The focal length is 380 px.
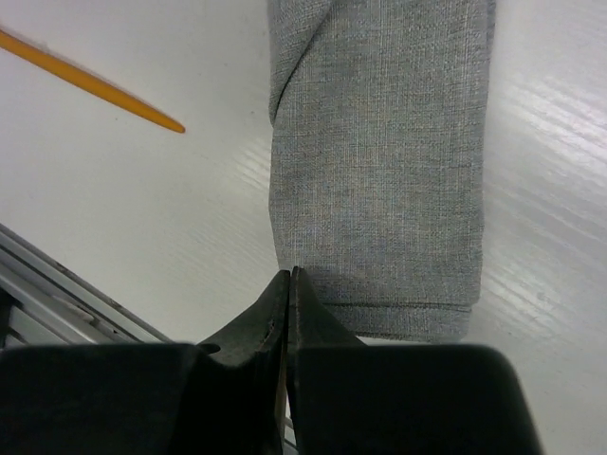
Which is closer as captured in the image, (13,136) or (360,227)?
(360,227)

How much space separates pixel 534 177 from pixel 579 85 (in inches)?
1.47

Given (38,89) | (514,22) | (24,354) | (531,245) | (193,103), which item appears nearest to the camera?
(24,354)

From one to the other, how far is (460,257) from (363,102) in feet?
0.254

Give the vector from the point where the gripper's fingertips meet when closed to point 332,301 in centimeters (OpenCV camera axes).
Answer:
(1.8, 1.4, 2.5)

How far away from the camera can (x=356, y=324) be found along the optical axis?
6.87 inches

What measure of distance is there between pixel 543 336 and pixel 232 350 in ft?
0.532

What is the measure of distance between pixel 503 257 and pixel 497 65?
0.081 m

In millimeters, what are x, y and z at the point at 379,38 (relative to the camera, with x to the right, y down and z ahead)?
(30, -76, 148)

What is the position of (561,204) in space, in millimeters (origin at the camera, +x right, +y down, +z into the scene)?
(107, -11, 155)

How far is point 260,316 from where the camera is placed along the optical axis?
0.317 feet

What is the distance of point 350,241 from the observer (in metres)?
0.168

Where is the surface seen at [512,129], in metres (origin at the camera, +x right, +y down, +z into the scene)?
(0.085, -0.042, 0.153)

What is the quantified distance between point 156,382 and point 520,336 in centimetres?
18.8

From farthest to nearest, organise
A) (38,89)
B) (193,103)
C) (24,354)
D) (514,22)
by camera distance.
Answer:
(38,89)
(193,103)
(514,22)
(24,354)

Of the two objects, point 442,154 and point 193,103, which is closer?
point 442,154

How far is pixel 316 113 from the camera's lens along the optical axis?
161mm

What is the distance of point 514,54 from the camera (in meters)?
0.146

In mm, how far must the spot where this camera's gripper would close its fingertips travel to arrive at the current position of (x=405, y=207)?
58

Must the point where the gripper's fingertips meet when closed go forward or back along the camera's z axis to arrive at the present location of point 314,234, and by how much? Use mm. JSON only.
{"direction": "forward", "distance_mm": 22}

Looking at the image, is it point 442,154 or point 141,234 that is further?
point 141,234

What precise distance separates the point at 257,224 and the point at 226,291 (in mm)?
47

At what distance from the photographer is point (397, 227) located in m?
0.163

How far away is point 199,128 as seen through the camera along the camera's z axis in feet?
0.639

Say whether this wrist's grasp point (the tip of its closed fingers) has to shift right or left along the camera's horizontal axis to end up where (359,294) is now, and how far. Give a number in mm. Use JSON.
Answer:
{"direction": "right", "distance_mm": 30}

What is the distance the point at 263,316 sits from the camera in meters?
0.097

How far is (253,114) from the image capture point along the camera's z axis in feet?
0.603
